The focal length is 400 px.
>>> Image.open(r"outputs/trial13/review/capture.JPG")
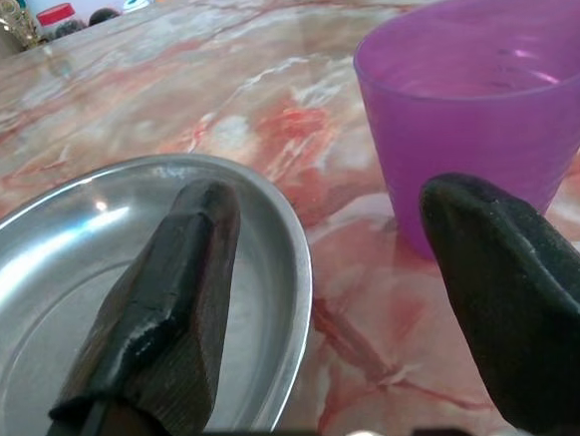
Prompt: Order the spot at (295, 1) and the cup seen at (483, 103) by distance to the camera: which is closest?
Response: The cup seen at (483, 103), I think.

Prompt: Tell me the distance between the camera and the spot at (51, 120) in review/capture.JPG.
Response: It's 43.3 centimetres away.

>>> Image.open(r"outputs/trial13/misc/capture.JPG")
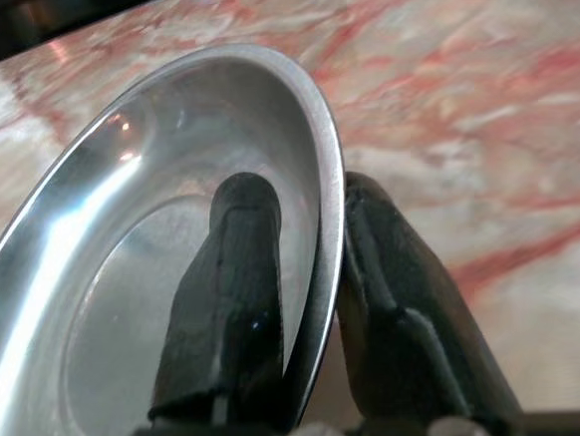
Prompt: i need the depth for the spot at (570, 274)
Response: I'd estimate 14.9 centimetres.

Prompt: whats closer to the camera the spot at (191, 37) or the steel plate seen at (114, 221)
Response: The steel plate seen at (114, 221).

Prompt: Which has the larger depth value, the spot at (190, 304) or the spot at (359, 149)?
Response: The spot at (359, 149) sits farther back.

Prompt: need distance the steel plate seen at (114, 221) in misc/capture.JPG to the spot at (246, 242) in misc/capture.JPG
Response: They're about 14.2 centimetres apart.

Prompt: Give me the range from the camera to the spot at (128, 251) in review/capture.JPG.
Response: It's about 21.2 centimetres away.

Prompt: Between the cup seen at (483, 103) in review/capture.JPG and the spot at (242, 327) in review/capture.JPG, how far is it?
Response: They're about 12.1 centimetres apart.

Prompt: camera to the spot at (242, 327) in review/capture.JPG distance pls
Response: 16.8 centimetres or so.

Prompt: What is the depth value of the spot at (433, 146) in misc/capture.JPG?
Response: I'd estimate 21.1 centimetres.

